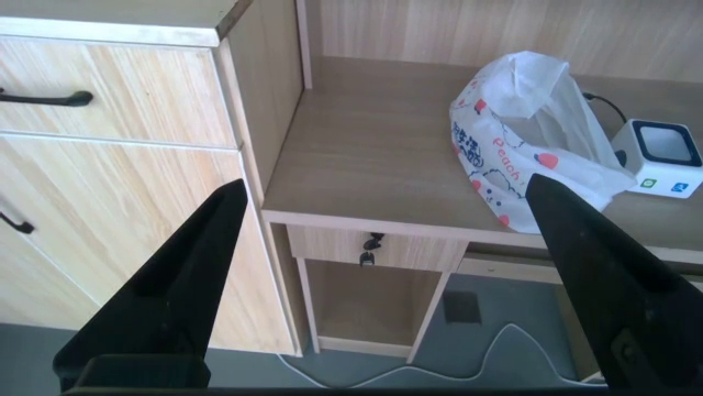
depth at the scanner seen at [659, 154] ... 523 mm
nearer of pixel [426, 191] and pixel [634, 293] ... pixel [634, 293]
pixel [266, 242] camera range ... 571 mm
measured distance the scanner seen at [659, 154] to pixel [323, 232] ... 502 mm
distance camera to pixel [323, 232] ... 543 mm
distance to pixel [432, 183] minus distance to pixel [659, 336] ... 475 mm
